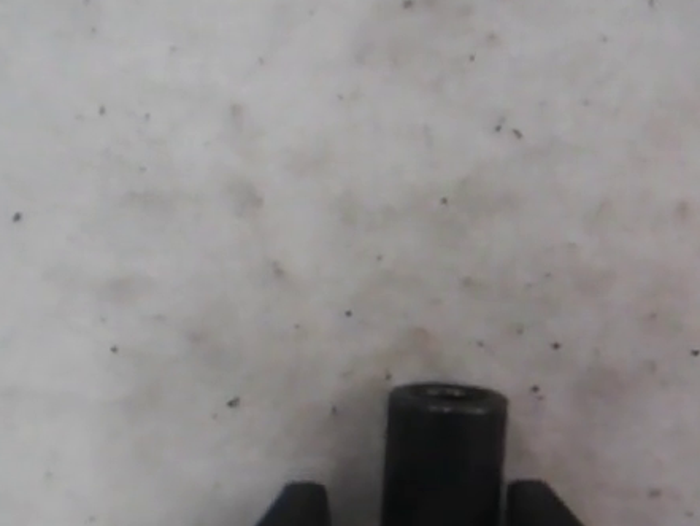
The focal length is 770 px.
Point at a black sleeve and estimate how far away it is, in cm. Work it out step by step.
Pixel: (443, 507)
Endpoints: (382, 508), (499, 515)
Size in pixels = √((499 - 382)² + (515 - 508)²) = 117 px
True size ≈ 1.7 cm
Distance from the camera = focal length × true size / size in pixels = 770 × 1.7 / 117 = 11.2 cm
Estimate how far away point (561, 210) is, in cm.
12.1
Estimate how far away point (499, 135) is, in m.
0.12
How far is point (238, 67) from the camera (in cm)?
11.4
